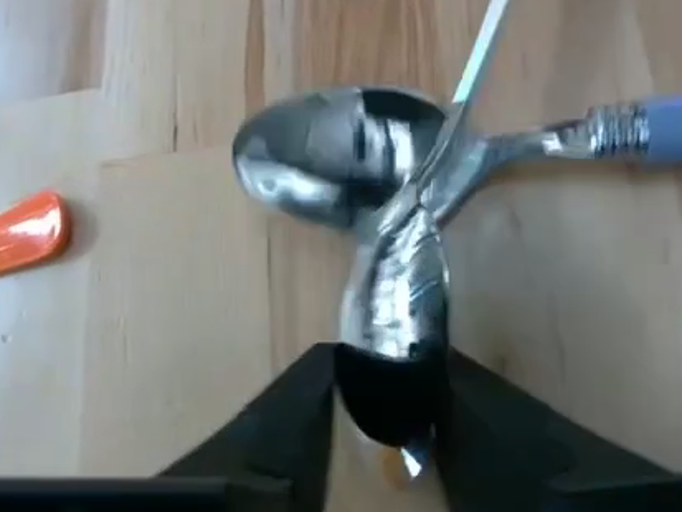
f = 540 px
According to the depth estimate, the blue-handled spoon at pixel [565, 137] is 0.106 metres from the camera.
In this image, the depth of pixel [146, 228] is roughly 0.128 metres.
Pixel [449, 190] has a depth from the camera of 0.099 metres.
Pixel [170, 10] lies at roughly 0.142 metres from the camera.
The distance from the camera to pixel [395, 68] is 0.125 metres.
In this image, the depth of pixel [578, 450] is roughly 0.062 metres.
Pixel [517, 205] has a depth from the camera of 0.111 metres.
